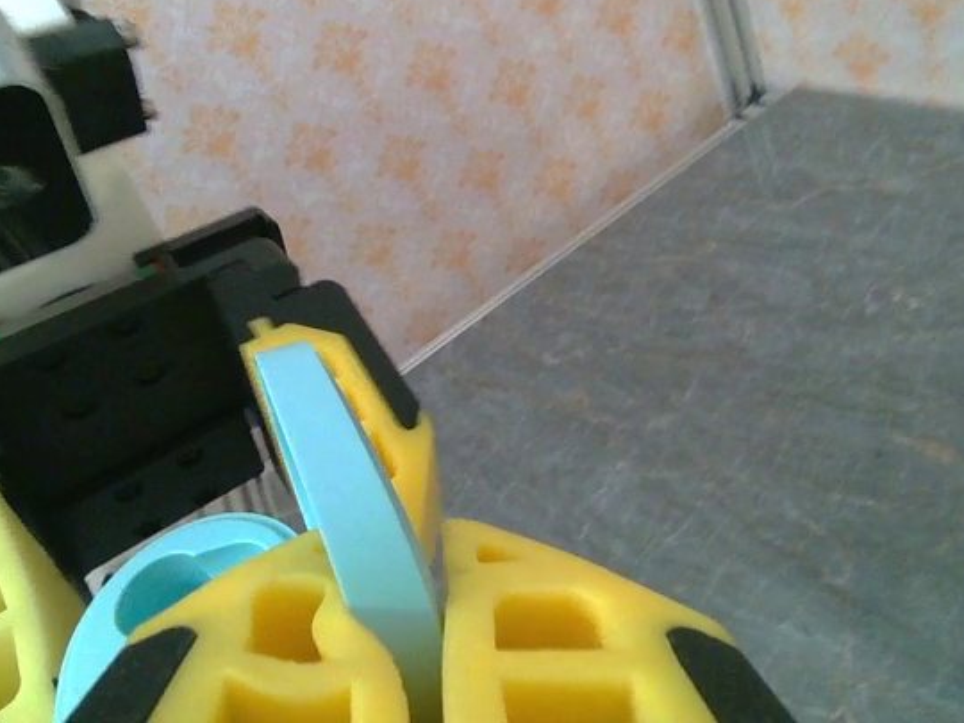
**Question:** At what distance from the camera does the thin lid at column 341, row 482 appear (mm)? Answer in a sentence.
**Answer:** The range from the camera to the thin lid at column 341, row 482 is 75 mm.

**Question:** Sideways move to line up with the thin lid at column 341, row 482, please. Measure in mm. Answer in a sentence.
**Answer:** With respect to the gripper tips, the lateral displacement of the thin lid at column 341, row 482 is 10 mm left.

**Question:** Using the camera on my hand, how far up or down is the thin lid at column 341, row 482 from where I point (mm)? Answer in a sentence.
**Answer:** In the wrist view, the vertical jog that puts the tool tip in line with the thin lid at column 341, row 482 is 21 mm up.

